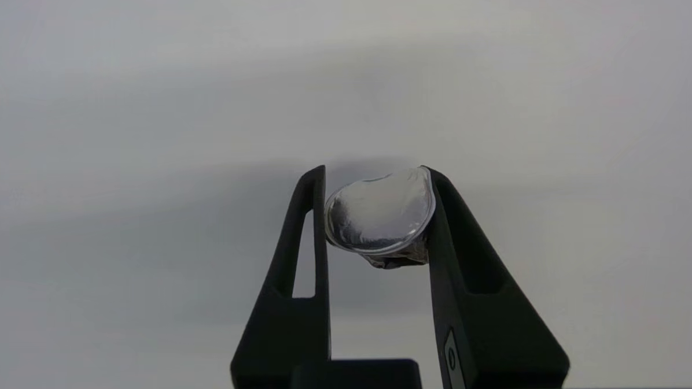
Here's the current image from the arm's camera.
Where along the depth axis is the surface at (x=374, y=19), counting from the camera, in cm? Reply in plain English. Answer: In this image, the depth of the surface at (x=374, y=19) is roughly 15 cm.
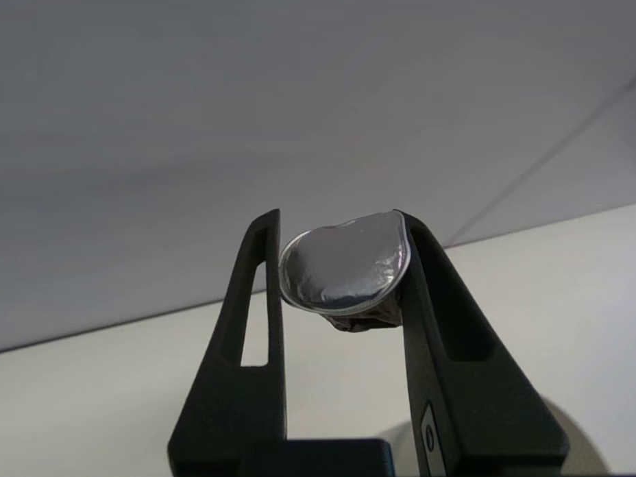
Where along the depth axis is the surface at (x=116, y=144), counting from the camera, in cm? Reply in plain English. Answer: In this image, the depth of the surface at (x=116, y=144) is roughly 13 cm.
